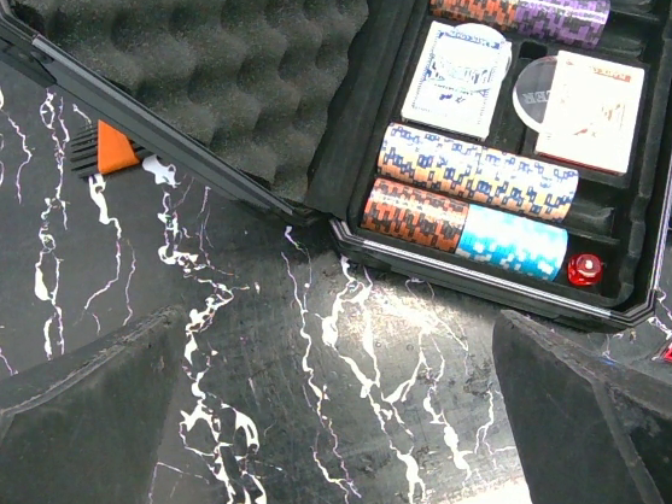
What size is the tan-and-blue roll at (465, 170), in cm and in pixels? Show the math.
Real span ≈ 13.4 cm
Edge pixels: (382, 148), (573, 199)
Apparent span = √((573 - 382)² + (199 - 148)²) = 198 px
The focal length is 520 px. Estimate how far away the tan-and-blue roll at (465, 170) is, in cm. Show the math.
Depth = focal length × real span / apparent span = 520 × 13.4 / 198 = 35.2 cm
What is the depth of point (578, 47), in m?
0.41
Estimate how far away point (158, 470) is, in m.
0.36
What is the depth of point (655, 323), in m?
0.37
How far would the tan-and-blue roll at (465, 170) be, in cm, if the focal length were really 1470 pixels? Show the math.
Depth = focal length × real span / apparent span = 1470 × 13.4 / 198 = 99.5 cm
